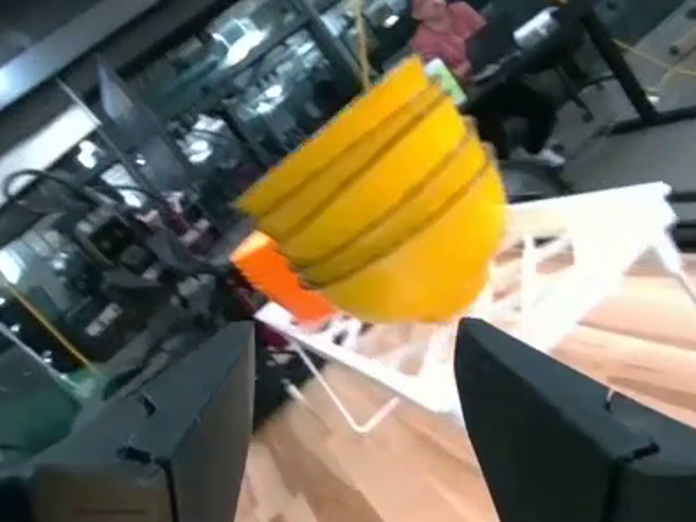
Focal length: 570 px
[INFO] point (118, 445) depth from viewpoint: 0.060 m
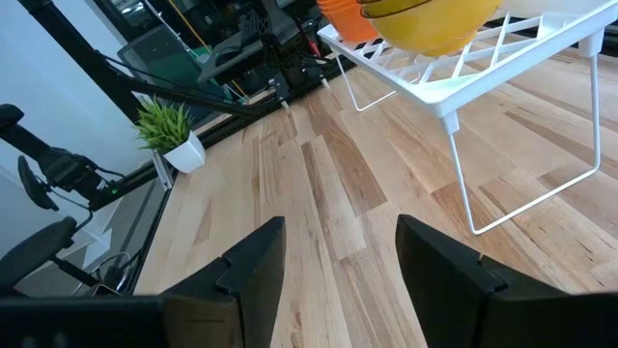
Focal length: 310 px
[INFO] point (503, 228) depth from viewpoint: 0.283 m
